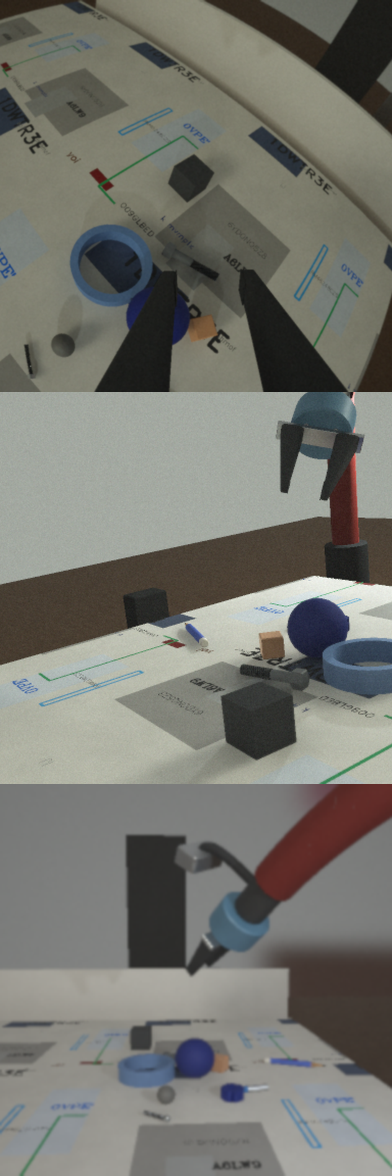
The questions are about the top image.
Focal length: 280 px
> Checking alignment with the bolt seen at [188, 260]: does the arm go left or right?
Should be left.
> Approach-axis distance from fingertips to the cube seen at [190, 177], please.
Estimated 23.9 cm.
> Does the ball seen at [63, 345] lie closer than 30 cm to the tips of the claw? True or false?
True.
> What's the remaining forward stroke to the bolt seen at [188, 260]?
About 16.8 cm, forward only.
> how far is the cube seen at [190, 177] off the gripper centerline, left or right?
From here, 1.1 cm to the left.
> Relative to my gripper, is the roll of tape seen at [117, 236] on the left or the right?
Left, no doubt.
